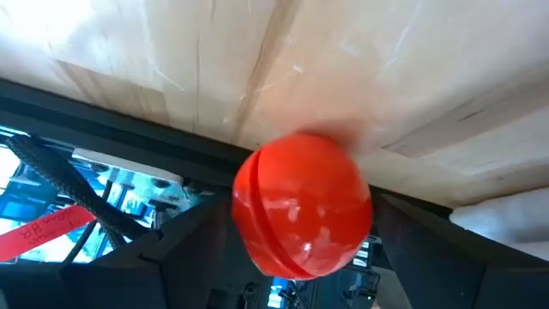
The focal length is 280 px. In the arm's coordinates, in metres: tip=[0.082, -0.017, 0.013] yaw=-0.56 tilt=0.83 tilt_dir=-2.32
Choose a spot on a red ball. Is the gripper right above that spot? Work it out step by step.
Red ball: at (302, 206)
Going straight down, the gripper lands at: (313, 139)
Error right in the picture ~ -0.001 m
Error up in the picture ~ 0.021 m (as if seen from straight overhead; perspective puts the point's pixel below the landing spot)
Picture right, in the arm's axes = (cos(yaw), sin(yaw)) = (cos(-0.56), sin(-0.56)) = (0.847, -0.531)
Picture up, in the arm's axes = (-sin(yaw), cos(yaw)) = (0.531, 0.847)
Move = error right * picture right + error up * picture up = -0.001 * (0.847, -0.531) + 0.021 * (0.531, 0.847) = (0.010, 0.018) m
Target = tip + move = (0.082, -0.017) + (0.010, 0.018) = (0.092, 0.001) m
Distance to move = sqrt(0.010**2 + 0.018**2) = 0.021 m
Lined up (within 0.02 m)? 0.021 >= 0.02, so no
